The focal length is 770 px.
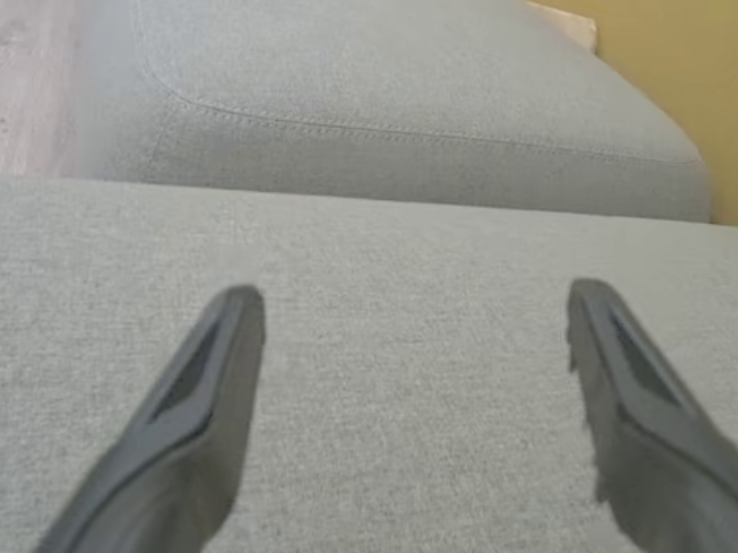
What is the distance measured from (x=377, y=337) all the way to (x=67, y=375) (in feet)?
0.35

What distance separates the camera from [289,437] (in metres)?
0.24

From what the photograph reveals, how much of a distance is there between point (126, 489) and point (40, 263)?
236mm

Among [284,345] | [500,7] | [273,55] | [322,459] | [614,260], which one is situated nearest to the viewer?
[322,459]

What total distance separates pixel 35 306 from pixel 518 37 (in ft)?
2.22

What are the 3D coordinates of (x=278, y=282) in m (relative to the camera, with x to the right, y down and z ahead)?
(-0.036, 0.002, 0.309)

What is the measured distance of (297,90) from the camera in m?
0.58

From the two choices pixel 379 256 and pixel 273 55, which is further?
pixel 273 55

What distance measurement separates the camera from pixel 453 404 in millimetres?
264

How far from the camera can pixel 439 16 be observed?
0.78 meters

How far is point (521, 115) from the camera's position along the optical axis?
25.72 inches

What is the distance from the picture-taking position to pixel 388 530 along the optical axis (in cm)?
21.6

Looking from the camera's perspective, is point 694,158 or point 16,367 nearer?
point 16,367

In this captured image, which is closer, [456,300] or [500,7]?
[456,300]

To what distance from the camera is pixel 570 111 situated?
0.68 meters

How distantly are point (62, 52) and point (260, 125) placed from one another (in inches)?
38.99

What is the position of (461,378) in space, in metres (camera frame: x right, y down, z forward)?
(0.033, 0.036, 0.276)

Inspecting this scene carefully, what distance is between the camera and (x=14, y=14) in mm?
1483

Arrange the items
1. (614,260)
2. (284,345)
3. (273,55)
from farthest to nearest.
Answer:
(273,55) > (614,260) > (284,345)

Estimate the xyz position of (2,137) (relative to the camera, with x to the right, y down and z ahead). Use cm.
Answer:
(-51.5, -19.6, 109.9)

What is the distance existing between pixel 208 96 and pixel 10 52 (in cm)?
95.4

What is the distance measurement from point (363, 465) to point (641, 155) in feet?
1.79

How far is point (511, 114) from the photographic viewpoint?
648mm
